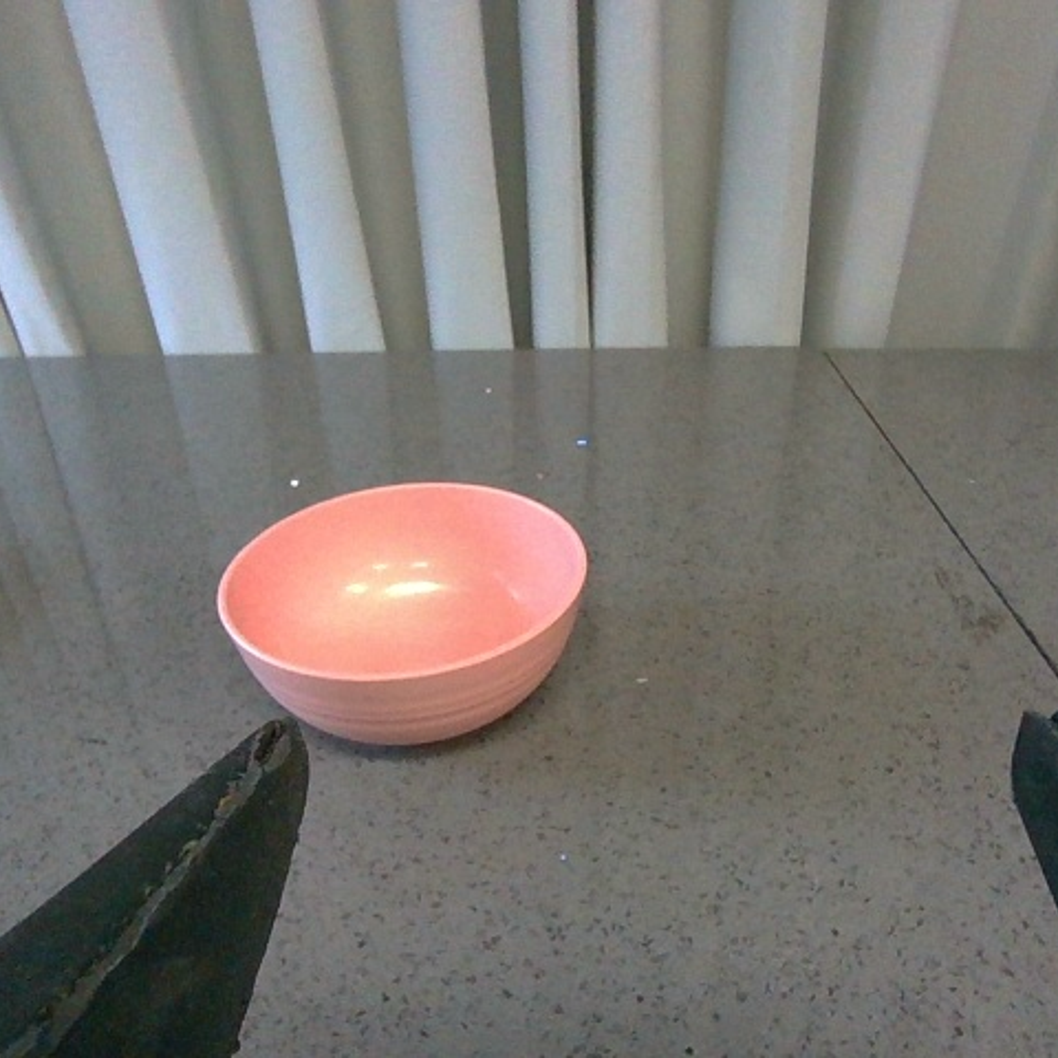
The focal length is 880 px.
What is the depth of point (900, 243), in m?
0.694
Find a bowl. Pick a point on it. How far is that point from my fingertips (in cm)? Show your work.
Where the fingertips would meet: pixel (631, 736), depth ≈ 10.0 cm
Bowl: pixel (397, 611), depth ≈ 39.9 cm
Forward = object depth − fingertip depth = 39.9 − 10.0 = 29.9 cm
Right of the fingertips ≈ -8.3 cm
Down from the fingertips ≈ 1.0 cm
Total distance = √(forward² + right² + down²) = √(29.9² + (-8.3)² + 1.0²) = 31.0 cm
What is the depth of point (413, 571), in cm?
40.7
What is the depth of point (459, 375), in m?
0.664
